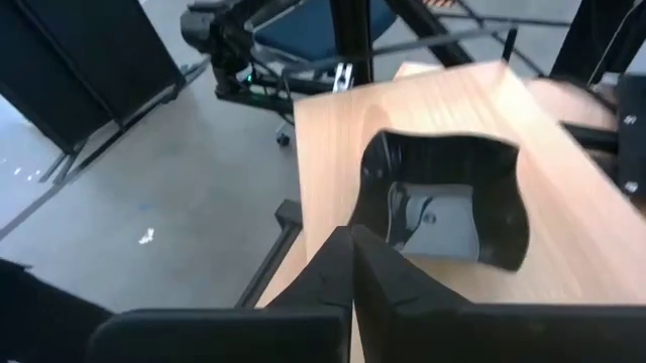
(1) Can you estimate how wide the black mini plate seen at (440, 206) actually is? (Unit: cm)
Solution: approx. 9.3 centimetres
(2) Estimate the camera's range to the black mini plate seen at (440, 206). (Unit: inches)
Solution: approx. 7.9 inches
